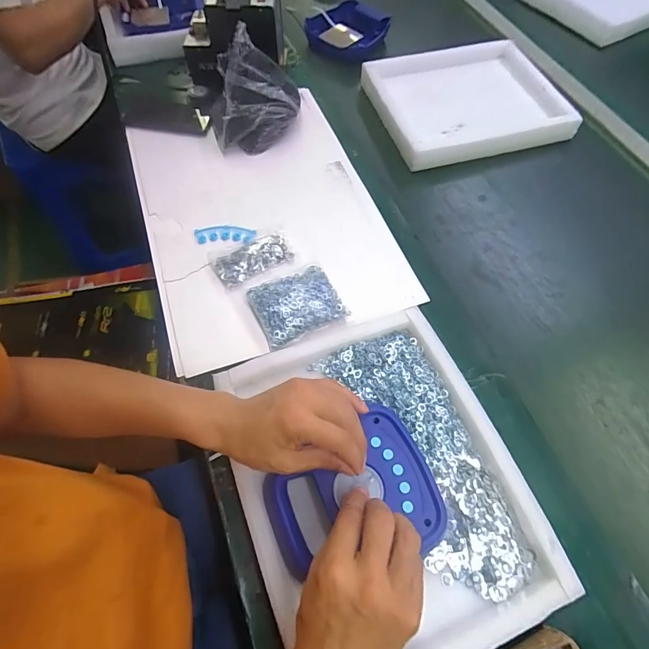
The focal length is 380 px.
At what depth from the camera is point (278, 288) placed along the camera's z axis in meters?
0.550

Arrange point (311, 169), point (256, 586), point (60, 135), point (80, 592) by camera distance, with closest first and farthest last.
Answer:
1. point (80, 592)
2. point (256, 586)
3. point (311, 169)
4. point (60, 135)

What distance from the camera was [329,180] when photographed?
69.9 cm

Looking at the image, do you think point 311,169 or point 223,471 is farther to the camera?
point 311,169

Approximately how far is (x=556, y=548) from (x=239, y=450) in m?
0.335

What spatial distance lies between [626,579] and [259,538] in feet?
1.288

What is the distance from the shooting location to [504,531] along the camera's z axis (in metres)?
0.408

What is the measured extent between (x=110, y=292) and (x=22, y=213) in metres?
1.122

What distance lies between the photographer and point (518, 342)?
54.6 centimetres

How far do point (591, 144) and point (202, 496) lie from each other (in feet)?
3.049

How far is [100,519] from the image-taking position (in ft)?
1.218

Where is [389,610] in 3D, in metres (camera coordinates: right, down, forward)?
(0.049, 0.216, 0.287)

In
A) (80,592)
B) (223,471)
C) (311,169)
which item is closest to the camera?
(80,592)

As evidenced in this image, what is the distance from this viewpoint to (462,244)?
632 mm

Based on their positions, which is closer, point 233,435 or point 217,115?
point 233,435

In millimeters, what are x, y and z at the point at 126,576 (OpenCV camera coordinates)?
(-202, 258, 388)

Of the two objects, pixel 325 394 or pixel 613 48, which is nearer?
pixel 325 394

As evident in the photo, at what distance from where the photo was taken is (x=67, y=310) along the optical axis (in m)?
1.001

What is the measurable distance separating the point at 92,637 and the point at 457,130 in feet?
2.923

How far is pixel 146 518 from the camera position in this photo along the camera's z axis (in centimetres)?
42.8

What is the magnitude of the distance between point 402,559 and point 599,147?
794 millimetres

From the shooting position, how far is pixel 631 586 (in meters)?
0.404

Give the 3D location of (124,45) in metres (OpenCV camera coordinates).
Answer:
(-0.427, -0.595, 0.812)
